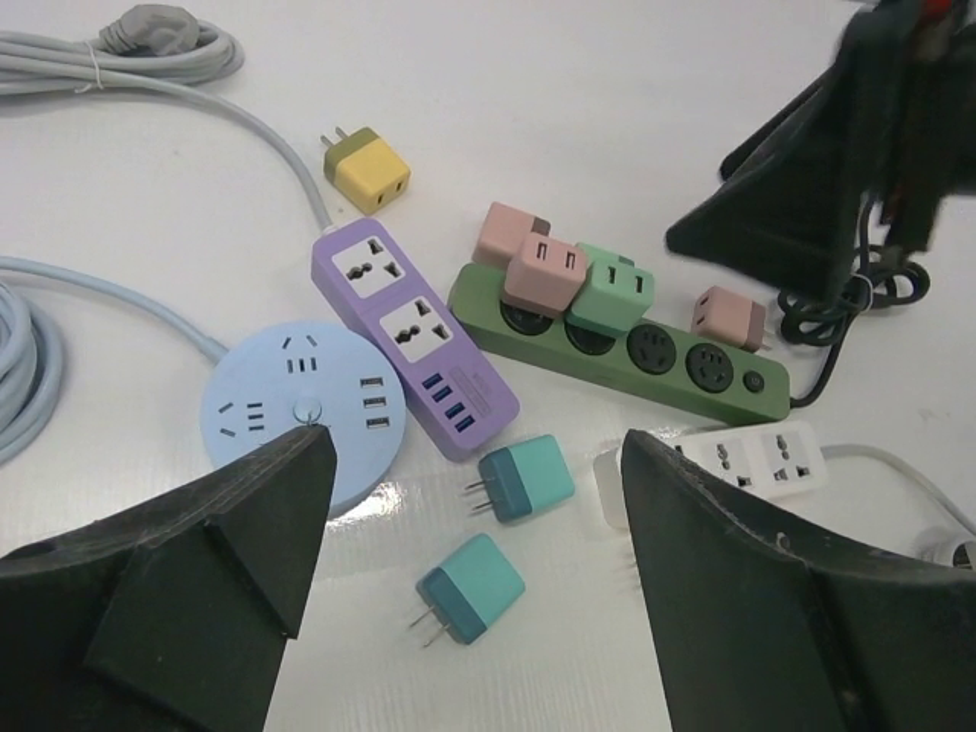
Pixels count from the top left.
Which side of the pink plug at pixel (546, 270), right or left in the camera view, faces away from the white power strip at pixel (773, 461)? -> Left
Pushing the white power strip at pixel (773, 461) away from the pink plug: left or right, camera view? -> Right
If detections are sorted by top-left-origin y in ascending order, which comes first, the pink plug or the white power strip at pixel (773, 461)? -> The pink plug
Going to the green power strip at pixel (662, 365) and then back again, does the gripper move leftward first, in the camera's view? -> No
